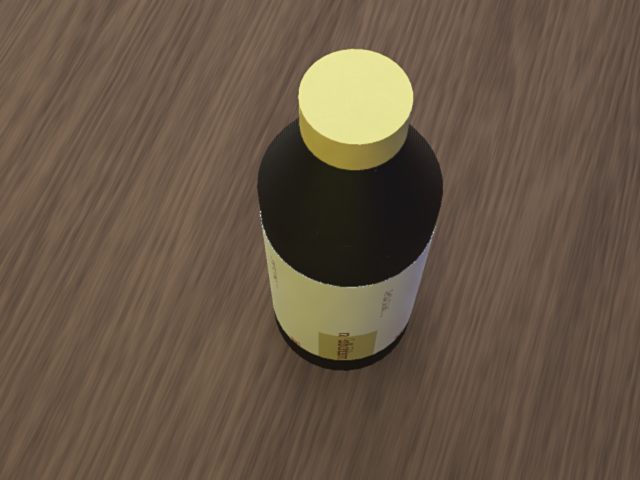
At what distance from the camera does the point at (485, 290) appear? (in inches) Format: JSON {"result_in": 14.3}
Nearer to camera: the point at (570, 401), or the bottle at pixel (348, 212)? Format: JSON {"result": "bottle at pixel (348, 212)"}
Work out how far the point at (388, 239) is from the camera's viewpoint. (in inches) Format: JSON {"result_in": 9.7}
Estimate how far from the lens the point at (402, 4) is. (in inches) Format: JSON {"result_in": 16.9}
